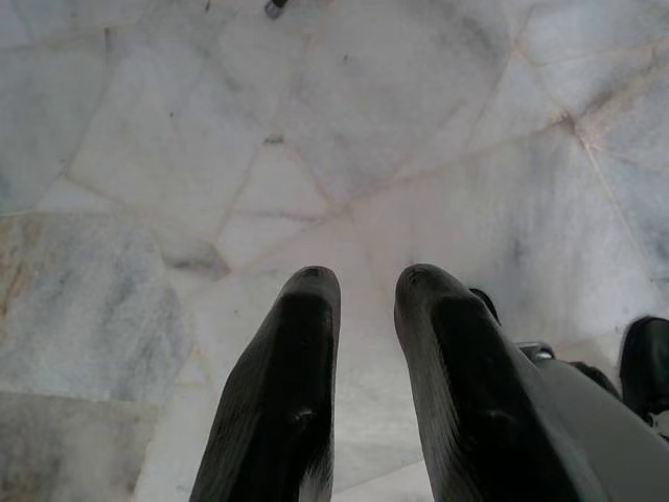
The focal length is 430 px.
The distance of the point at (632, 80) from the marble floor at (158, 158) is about eighty centimetres.
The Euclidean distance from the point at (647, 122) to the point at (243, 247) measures sixty-six centimetres.
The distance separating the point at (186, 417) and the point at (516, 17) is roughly eighty-six centimetres.
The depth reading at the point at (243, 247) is seventy-two centimetres.
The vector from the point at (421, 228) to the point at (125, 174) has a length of fifty-five centimetres.
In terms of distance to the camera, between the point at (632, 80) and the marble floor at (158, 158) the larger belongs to the marble floor at (158, 158).
